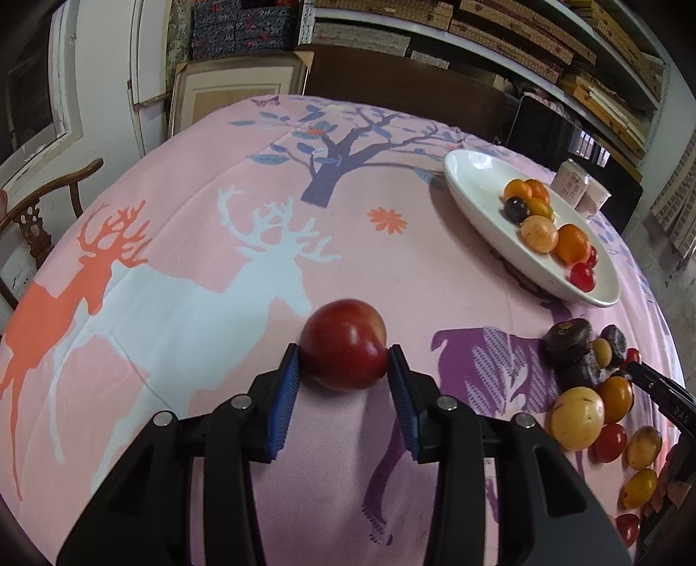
Carrying the white plate at pixel (477,177) to the large red fruit at pixel (344,354) means a horizontal move to the left in the frame.
Against the large red fruit at pixel (344,354), in depth from the camera, the white plate at pixel (477,177) is farther.
The way the white plate at pixel (477,177) must go, vertically in the frame, to land at the large red fruit at pixel (344,354) is down.
